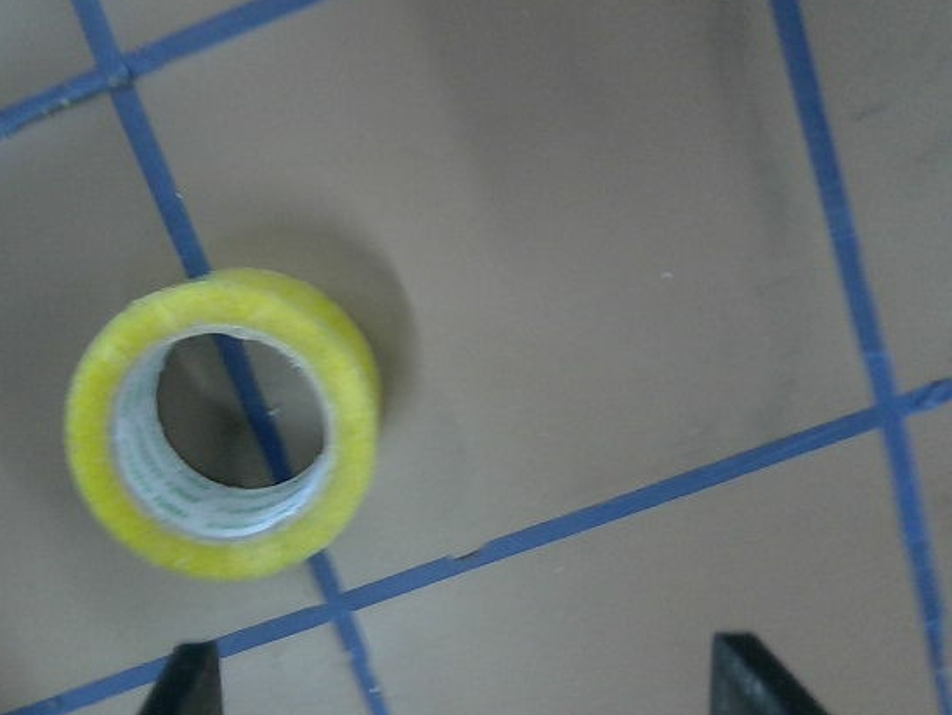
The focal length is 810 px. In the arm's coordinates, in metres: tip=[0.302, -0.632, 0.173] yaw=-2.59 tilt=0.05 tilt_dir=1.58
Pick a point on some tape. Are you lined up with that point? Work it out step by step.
Tape: at (195, 524)
Spot straight below the gripper: (441, 434)
Error right in the image ≈ -0.094 m
Error up in the image ≈ -0.023 m
Image right, in the arm's axes = (cos(yaw), sin(yaw)) = (cos(-2.59), sin(-2.59)) = (-0.852, -0.524)
Image up, in the arm's axes = (-sin(yaw), cos(yaw)) = (0.524, -0.852)
Move = error right × image right + error up × image up = -0.094 × (-0.852, -0.524) + (-0.023) × (0.524, -0.852) = (0.068, 0.069) m
Goal = tip + move = (0.302, -0.632) + (0.068, 0.069) = (0.370, -0.563) m
Distance to move = √(0.068² + 0.069²) = 0.097 m
Lined up (within 0.02 m)? 0.097 ≥ 0.02, so no
